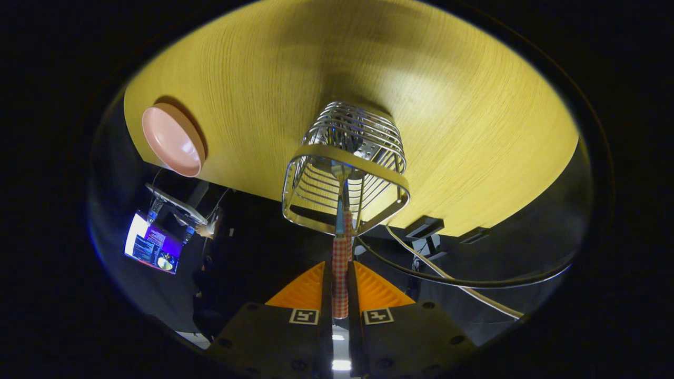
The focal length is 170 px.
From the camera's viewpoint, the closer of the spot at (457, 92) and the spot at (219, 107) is the spot at (457, 92).
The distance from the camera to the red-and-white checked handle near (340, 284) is 0.11m.
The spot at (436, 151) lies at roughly 0.17m from the camera.
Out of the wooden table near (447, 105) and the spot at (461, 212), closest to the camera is the wooden table near (447, 105).
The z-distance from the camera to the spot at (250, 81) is 0.13m.
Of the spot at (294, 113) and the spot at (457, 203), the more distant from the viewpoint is the spot at (457, 203).
